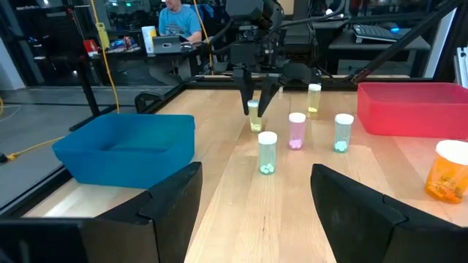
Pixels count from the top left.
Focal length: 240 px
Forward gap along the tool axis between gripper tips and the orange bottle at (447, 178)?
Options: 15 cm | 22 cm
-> 15 cm
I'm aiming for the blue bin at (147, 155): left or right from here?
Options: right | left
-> left
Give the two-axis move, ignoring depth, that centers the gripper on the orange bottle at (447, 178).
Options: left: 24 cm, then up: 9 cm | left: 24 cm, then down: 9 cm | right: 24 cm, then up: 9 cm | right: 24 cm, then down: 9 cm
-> right: 24 cm, then down: 9 cm
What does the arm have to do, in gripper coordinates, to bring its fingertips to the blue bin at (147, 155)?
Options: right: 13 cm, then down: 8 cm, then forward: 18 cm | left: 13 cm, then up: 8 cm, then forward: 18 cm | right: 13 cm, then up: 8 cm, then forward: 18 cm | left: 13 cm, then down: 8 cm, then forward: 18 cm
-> left: 13 cm, then down: 8 cm, then forward: 18 cm
